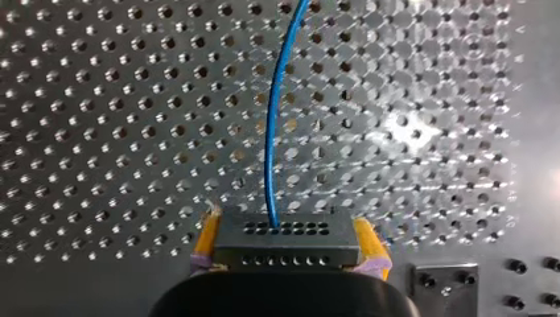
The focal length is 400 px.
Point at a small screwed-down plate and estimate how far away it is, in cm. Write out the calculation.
Pixel: (440, 283)
Endpoints: (406, 289), (477, 289)
Size in the image = 477 - 406 = 71 px
Actual size ~ 5.3 cm
Depth = focal length * actual size / size in the image = 400 * 5.3 / 71 = 29.9 cm
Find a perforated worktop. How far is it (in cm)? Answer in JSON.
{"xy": [99, 132], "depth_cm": 28.0}
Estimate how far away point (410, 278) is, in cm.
30.6
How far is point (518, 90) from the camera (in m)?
0.285
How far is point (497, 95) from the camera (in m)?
0.285
